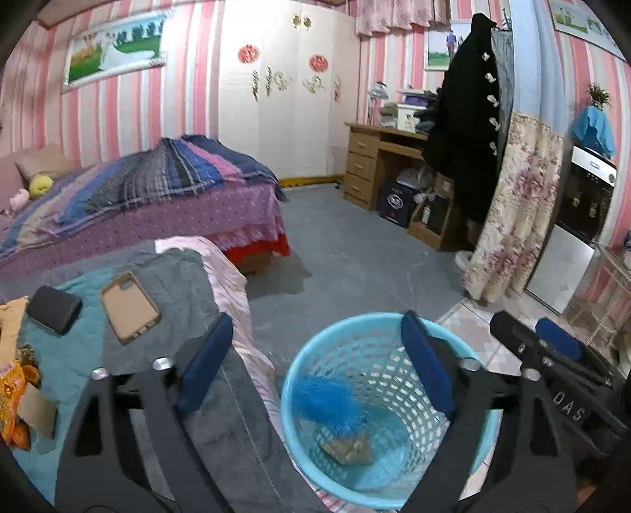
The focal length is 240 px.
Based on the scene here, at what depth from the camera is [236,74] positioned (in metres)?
1.680

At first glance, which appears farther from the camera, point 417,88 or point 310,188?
point 310,188

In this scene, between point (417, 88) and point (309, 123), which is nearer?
point (417, 88)

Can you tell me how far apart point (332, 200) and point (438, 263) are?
3.866ft

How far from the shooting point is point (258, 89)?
6.084 feet

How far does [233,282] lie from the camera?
552 millimetres

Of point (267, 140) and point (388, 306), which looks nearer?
point (388, 306)

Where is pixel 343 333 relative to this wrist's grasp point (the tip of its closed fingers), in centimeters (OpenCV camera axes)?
(3.5, 6.9, 16.3)

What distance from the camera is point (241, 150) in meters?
2.081

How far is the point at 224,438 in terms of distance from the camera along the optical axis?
0.522ft

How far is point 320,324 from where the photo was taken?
93.3 cm

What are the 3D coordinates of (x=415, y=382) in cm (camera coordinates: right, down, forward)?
(15.8, 20.8, 32.2)

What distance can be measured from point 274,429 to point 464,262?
152.5 cm

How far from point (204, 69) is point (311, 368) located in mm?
2941

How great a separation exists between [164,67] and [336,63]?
188.0cm

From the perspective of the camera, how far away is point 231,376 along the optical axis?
21.9 cm

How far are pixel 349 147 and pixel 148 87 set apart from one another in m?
2.253

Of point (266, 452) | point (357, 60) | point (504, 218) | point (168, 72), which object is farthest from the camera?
point (357, 60)

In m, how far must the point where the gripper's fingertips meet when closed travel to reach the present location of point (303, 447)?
0.137

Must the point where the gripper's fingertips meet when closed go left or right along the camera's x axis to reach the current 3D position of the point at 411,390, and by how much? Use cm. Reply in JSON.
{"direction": "right", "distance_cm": 15.7}

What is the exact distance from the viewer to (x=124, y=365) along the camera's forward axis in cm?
20.0

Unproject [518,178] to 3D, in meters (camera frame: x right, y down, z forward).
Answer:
(0.842, -0.303, 0.717)

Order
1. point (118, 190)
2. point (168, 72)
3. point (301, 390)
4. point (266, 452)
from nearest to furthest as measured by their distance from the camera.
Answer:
point (266, 452) → point (301, 390) → point (118, 190) → point (168, 72)

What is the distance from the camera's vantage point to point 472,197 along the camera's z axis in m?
1.128

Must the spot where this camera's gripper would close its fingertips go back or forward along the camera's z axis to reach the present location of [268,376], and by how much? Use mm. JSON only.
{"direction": "forward", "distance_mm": 135}

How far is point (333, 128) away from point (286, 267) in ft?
6.187

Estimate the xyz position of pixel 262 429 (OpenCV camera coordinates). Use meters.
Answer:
(-0.049, 0.164, 0.176)
